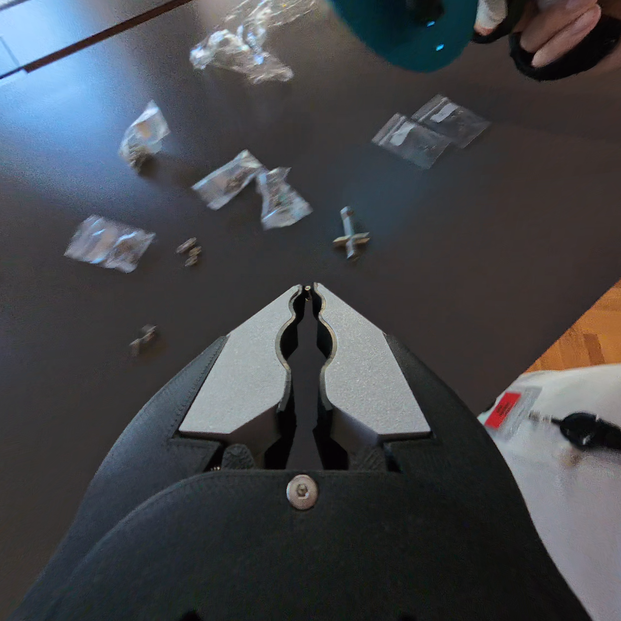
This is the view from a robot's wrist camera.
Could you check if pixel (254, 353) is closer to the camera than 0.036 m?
nope

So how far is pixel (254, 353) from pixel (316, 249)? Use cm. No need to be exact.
14 cm

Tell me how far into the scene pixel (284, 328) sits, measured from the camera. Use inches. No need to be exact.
4 in

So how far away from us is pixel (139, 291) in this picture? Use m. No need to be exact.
0.21 m

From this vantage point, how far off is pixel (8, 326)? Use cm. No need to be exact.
20 cm

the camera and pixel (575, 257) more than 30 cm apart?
nope

